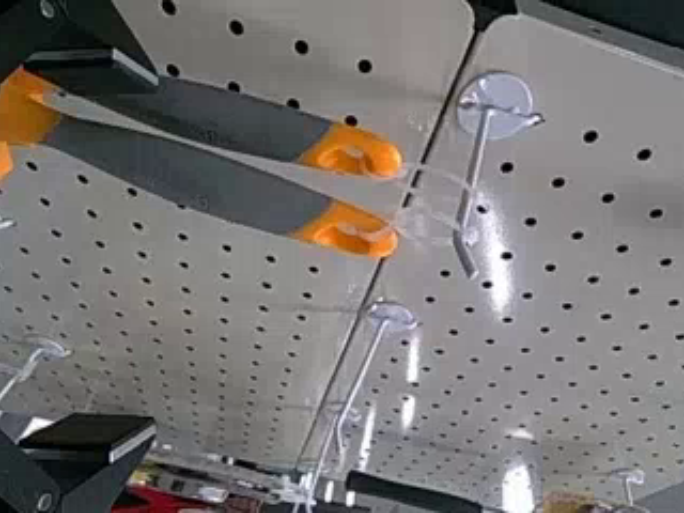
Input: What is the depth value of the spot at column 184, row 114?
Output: Its depth is about 15.2 cm.
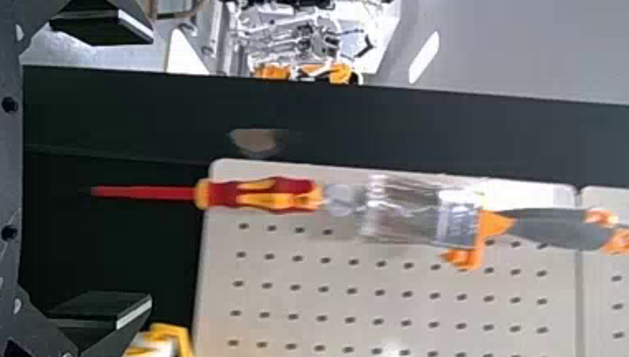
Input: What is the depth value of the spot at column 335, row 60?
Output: Its depth is about 395.0 cm.
